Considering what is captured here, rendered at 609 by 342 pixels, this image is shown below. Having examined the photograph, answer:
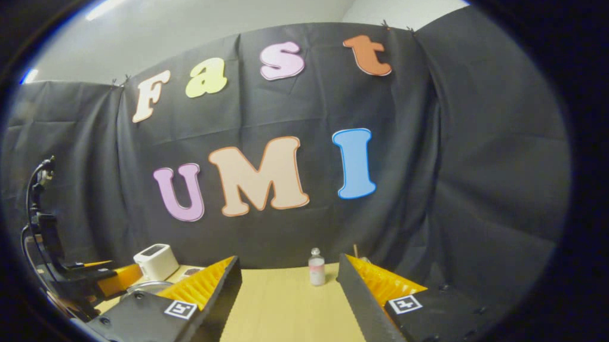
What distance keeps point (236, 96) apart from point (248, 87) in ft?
0.244

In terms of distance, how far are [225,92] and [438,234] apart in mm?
1254

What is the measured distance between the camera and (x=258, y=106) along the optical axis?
778 mm

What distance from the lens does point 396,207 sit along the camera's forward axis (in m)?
0.799

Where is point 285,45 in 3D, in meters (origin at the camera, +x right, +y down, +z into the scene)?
(-0.078, -0.760, 0.806)

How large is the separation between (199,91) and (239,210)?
2.214 ft

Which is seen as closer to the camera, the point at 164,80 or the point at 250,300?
the point at 250,300

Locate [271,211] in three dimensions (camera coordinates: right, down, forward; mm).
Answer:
(-134, 192, 771)

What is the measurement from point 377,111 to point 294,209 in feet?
2.079

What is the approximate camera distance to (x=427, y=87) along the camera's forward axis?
804mm

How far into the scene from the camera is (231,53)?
77.7 cm

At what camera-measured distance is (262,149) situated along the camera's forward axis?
77.8cm

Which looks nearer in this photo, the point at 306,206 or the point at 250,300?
the point at 250,300

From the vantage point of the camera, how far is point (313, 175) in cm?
78.6

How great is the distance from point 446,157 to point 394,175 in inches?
11.93

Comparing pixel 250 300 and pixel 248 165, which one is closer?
pixel 250 300

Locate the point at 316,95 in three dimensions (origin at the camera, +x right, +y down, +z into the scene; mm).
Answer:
(61, -383, 794)

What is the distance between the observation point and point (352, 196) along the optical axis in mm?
794

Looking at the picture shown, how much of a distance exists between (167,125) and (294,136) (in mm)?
622

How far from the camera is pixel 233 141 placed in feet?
2.526

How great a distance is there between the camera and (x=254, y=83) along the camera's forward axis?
0.780m
